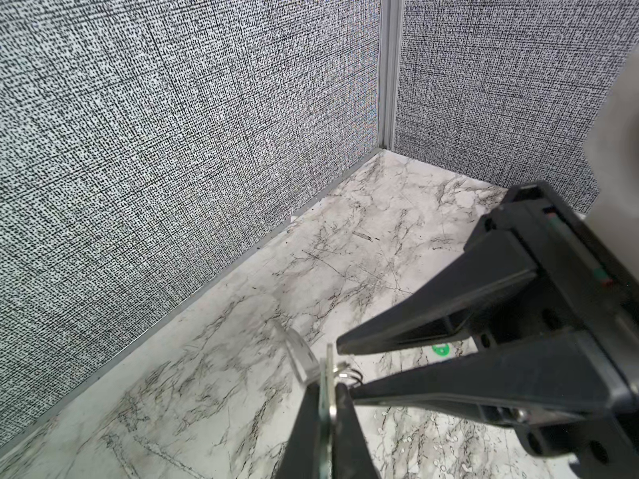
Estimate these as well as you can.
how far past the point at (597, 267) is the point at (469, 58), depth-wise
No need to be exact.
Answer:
47 cm
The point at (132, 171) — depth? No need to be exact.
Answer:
38 cm
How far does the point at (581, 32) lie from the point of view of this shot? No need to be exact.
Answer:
44 cm
